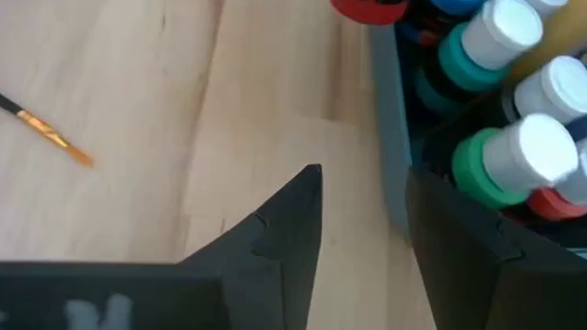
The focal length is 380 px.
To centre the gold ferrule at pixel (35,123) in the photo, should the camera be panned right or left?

Left

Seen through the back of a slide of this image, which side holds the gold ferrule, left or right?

Right

